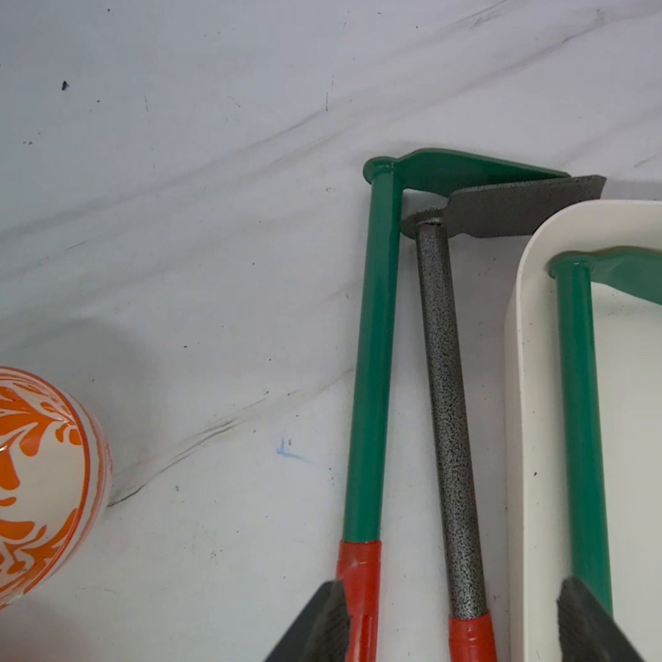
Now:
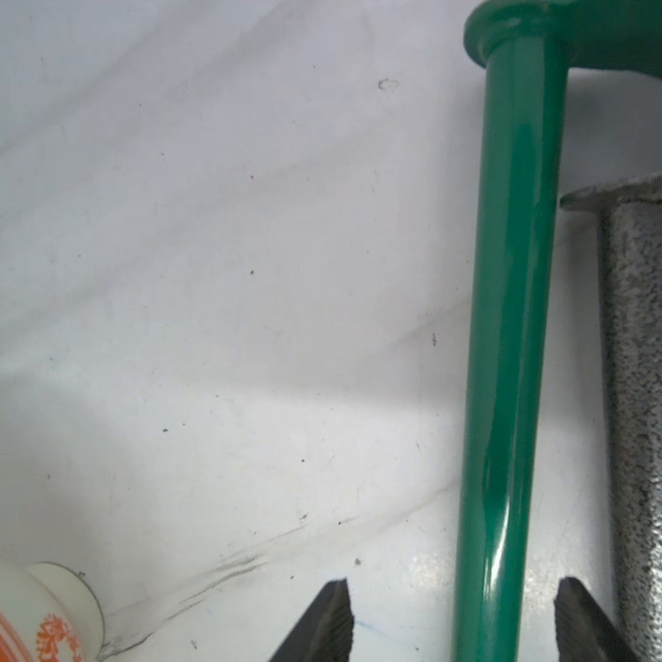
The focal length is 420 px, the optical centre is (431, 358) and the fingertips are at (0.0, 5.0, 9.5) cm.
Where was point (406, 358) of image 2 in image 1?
[331, 305]
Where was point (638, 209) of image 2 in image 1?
[426, 227]
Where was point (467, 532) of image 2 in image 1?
[359, 389]
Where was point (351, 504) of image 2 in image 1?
[296, 383]
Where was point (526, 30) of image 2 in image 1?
[385, 170]
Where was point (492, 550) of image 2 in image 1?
[372, 397]
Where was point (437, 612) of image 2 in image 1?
[343, 443]
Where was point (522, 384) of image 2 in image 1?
[386, 314]
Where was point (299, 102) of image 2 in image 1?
[288, 193]
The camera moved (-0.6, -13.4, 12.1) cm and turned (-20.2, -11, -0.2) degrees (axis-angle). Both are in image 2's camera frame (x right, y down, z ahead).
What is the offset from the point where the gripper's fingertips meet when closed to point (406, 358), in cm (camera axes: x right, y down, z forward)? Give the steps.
Match in image 1: (331, 305)
Lens distortion: small
With the camera's turn undone = (331, 305) rotated by (20.2, 11, 0.2) degrees = (408, 144)
Shift in y = 144 − 358 = -214 px
Pixels from centre = 144 − 358 = -214 px
Depth = (focal length × move down − pixels from centre × move ahead) ÷ shift = (420 × (-13.4) − (-214) × 12.1) ÷ (-214) = (-5628 − (-2589.4)) ÷ (-214) = -3038.6 ÷ (-214) = 14.2 cm
Right of the camera = (x − centre x) × depth ÷ focal length = (406 − 431) × 14.2 ÷ 420 = -0.8 cm
Down from the camera = (y − centre y) × depth ÷ focal length = (358 − 358) × 14.2 ÷ 420 = 0.0 cm
From the fingertips = (right, down, depth) − fingertips = (-0.8, 0.0, 14.2) − (0.0, 5.0, 9.5) = (-0.8, -5.0, 4.7) cm
Between the fingers? no
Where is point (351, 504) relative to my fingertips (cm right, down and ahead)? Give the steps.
Match in image 1: (296, 383)
Lens distortion: small
With the camera's turn undone = (296, 383) rotated by (20.2, 11, 0.2) degrees = (378, 233)
Shift in y = 233 − 504 = -271 px
Pixels from centre = 233 − 358 = -125 px
Depth = (focal length × move down − pixels from centre × move ahead) ÷ shift = (420 × (-13.4) − (-125) × 12.1) ÷ (-271) = (-5628 − (-1512.5)) ÷ (-271) = -4115.5 ÷ (-271) = 15.2 cm
Right of the camera ≈ -2.9 cm
Down from the camera ≈ 5.0 cm
From the fingertips = (right, down, depth) − fingertips = (-2.9, 5.0, 15.2) − (0.0, 5.0, 9.5) = (-2.9, 0.0, 5.7) cm
Between the fingers? no
